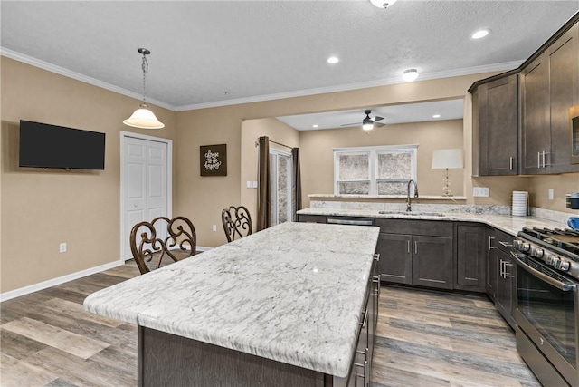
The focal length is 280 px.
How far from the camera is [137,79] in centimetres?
387

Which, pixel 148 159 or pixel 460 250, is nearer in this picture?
pixel 460 250

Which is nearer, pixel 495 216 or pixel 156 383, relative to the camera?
pixel 156 383

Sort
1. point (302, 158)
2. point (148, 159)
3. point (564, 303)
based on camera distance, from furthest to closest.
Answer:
point (302, 158), point (148, 159), point (564, 303)

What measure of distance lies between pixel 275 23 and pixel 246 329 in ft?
8.46

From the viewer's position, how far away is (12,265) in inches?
123

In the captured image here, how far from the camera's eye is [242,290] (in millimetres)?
1006

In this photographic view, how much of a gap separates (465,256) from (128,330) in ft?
11.1

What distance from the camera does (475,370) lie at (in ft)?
6.29

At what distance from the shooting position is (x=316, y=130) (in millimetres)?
7273

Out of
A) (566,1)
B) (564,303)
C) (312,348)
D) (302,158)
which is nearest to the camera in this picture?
(312,348)

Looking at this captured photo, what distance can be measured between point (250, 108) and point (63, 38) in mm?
2449

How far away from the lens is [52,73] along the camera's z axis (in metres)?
3.44

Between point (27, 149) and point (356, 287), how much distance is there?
3834mm

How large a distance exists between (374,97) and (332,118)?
2.07 m

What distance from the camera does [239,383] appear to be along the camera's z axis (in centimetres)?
78

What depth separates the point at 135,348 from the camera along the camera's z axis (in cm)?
217

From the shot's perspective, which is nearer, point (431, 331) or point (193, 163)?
point (431, 331)

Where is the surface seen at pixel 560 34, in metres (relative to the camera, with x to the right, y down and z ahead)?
(2.05, -1.20, 2.15)

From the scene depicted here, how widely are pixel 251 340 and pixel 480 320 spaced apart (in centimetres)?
277

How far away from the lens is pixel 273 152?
5.88 metres

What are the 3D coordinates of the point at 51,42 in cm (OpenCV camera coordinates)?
(-240, -152, 286)

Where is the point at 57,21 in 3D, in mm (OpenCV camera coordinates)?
(-2043, -1513, 2500)
